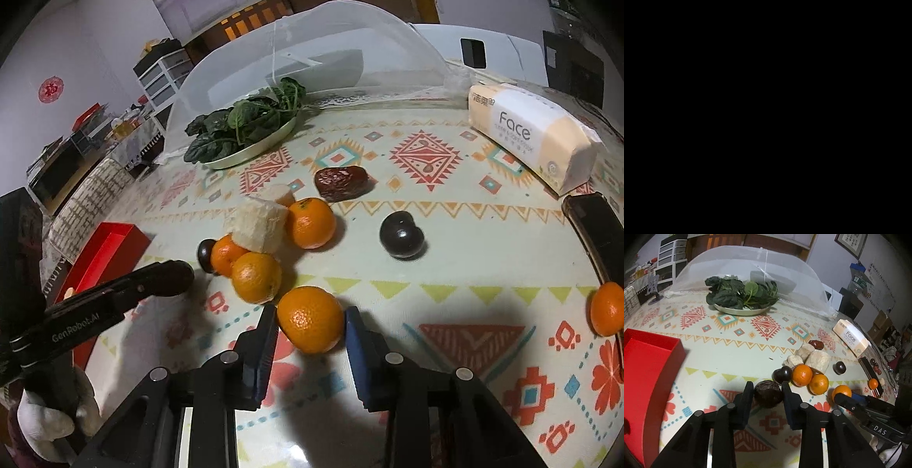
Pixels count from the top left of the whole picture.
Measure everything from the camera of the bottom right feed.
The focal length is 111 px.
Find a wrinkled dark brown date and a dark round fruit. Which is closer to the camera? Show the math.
Wrinkled dark brown date: at (768, 393), depth ≈ 10.2 cm
Dark round fruit: at (782, 374), depth ≈ 14.6 cm
Comparison: 10.2 < 14.6
Closer to the camera: wrinkled dark brown date
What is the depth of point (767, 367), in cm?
17.6
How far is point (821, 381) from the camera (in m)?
0.145
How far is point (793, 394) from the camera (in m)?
0.095
